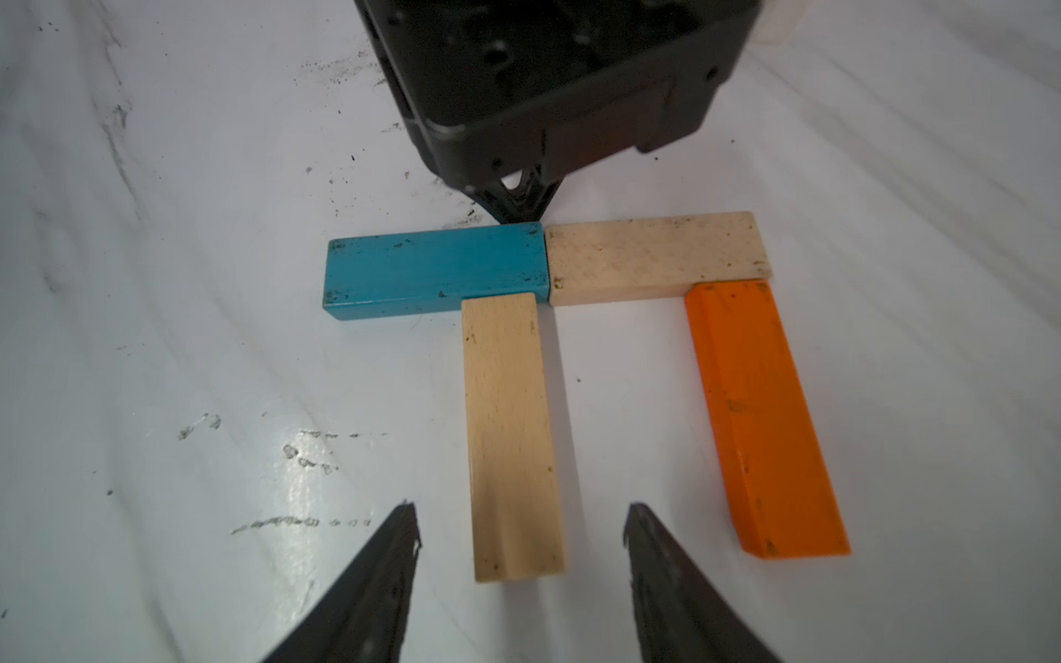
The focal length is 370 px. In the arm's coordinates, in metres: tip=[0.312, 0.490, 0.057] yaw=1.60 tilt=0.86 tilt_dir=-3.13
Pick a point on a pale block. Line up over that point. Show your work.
Pale block: pixel (513, 436)
Going straight down, the gripper lands at: (518, 520)
Offset right in the picture ~ -0.001 m
Offset up in the picture ~ 0.025 m
Picture right, in the arm's axes = (cos(yaw), sin(yaw)) = (cos(1.60), sin(1.60)) = (-0.029, 1.000)
Picture up, in the arm's axes = (-sin(yaw), cos(yaw)) = (-1.000, -0.029)
Move = offset right * picture right + offset up * picture up = -0.001 * (-0.029, 1.000) + 0.025 * (-1.000, -0.029) = (-0.025, -0.002) m
New position = tip + move = (0.312, 0.490) + (-0.025, -0.002) = (0.287, 0.488) m
Length of the move = sqrt((-0.025)**2 + (-0.002)**2) = 0.025 m
Already lined up (within 0.02 m)? 0.025 >= 0.02, so no
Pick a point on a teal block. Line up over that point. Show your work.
Teal block: pixel (432, 270)
Going straight down, the gripper lands at: (518, 520)
Offset right in the picture ~ -0.035 m
Offset up in the picture ~ 0.084 m
Picture right, in the arm's axes = (cos(yaw), sin(yaw)) = (cos(1.60), sin(1.60)) = (-0.029, 1.000)
Picture up, in the arm's axes = (-sin(yaw), cos(yaw)) = (-1.000, -0.029)
Move = offset right * picture right + offset up * picture up = -0.035 * (-0.029, 1.000) + 0.084 * (-1.000, -0.029) = (-0.083, -0.037) m
New position = tip + move = (0.312, 0.490) + (-0.083, -0.037) = (0.229, 0.453) m
Length of the move = sqrt((-0.083)**2 + (-0.037)**2) = 0.091 m
Already lined up (within 0.02 m)? 0.091 >= 0.02, so no
